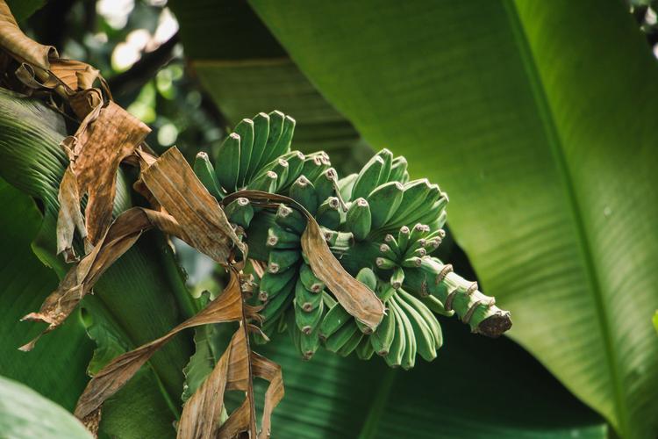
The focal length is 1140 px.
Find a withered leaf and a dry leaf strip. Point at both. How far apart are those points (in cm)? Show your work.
Withered leaf: pixel (146, 350), depth ≈ 162.4 cm
Dry leaf strip: pixel (325, 262), depth ≈ 156.1 cm
Gap across the image ≈ 28.4 cm
Depth gap = 162.4 − 156.1 = 6.3 cm
Straight-line distance = √(gap across the image² + depth gap²) = √(28.4² + 6.3²) = 29.1 cm
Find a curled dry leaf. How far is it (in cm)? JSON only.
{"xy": [97, 265], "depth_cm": 157.6}
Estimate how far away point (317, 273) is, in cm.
156.2
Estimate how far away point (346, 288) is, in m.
1.552
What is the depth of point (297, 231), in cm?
163.8
